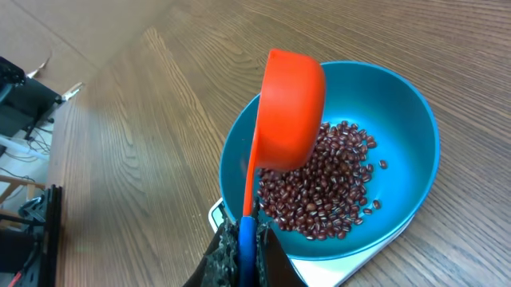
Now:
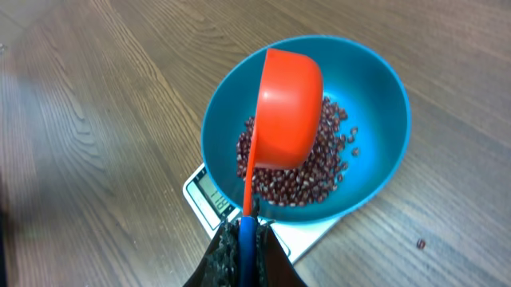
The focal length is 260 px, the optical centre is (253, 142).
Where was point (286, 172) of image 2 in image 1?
[304, 201]
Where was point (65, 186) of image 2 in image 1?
[110, 205]
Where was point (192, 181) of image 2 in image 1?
[218, 207]
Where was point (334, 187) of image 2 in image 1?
[358, 221]
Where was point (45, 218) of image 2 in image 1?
[91, 233]
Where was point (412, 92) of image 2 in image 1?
[457, 118]
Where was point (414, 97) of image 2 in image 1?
[460, 124]
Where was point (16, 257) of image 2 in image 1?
[65, 268]
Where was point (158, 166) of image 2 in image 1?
[189, 190]
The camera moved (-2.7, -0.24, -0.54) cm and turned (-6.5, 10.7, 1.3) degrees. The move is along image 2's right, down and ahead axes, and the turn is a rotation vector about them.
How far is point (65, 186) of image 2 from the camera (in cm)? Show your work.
Match in image 1: (110, 205)
Lens distortion: small
Without the rotation = (110, 205) rotated by (6.5, -10.7, -1.3) degrees = (45, 185)
Shift in x = 45 - 65 = -20 px
Pixels from centre = 45 - 253 = -208 px
Depth = (focal length * move right - pixels from centre * move ahead) / shift = (260 * (-2.7) - (-208) * (-0.54)) / (-20) = (-702 - 112.32) / (-20) = -814.32 / (-20) = 40.7 cm
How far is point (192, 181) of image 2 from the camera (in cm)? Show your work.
Match in image 1: (218, 207)
Lens distortion: small
Without the rotation = (218, 207) rotated by (6.5, -10.7, -1.3) degrees = (169, 180)
Shift in x = 169 - 192 = -23 px
Pixels from centre = 169 - 253 = -84 px
Depth = (focal length * move right - pixels from centre * move ahead) / shift = (260 * (-2.7) - (-84) * (-0.54)) / (-23) = (-702 - 45.36) / (-23) = -747.36 / (-23) = 32.5 cm
